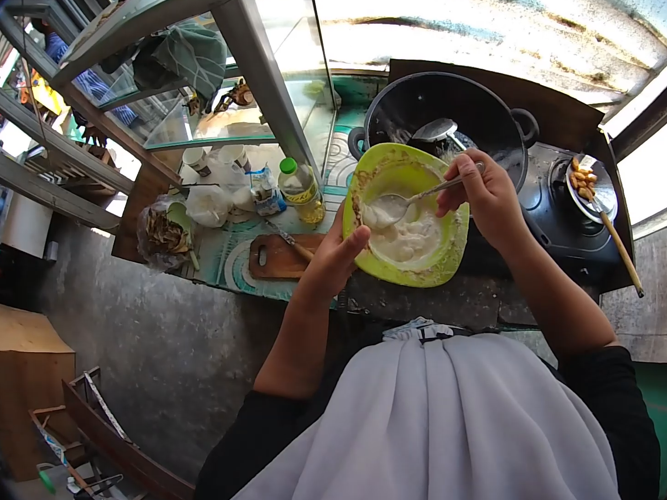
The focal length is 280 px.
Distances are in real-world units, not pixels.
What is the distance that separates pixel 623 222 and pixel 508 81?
0.576 m

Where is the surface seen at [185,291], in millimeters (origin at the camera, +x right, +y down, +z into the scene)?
(-1006, 281, 1707)

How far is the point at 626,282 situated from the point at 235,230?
129.6 cm

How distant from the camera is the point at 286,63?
583 millimetres

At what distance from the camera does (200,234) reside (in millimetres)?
797

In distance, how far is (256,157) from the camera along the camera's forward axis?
78.9cm

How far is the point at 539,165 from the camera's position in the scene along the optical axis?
0.600m

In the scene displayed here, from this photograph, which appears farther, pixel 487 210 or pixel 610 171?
pixel 610 171

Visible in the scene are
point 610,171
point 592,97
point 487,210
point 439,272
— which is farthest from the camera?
point 610,171

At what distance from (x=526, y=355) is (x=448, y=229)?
206 mm

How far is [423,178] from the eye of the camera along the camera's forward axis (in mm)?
358

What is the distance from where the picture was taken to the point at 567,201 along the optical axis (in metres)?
0.582

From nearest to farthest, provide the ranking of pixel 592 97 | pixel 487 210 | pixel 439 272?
pixel 487 210, pixel 439 272, pixel 592 97

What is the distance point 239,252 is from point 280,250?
12.6 cm

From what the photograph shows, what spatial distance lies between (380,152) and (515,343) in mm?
264

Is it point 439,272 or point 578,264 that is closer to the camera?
point 439,272

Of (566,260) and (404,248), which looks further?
(566,260)

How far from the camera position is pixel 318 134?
2.427 feet

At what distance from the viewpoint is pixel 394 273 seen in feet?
1.057

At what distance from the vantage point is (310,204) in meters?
0.721

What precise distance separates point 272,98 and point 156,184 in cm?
65.9

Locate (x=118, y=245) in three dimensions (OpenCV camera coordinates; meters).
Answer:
(-0.667, -0.010, 0.682)

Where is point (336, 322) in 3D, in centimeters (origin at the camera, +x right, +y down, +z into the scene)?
(0.4, 17.7, 67.0)
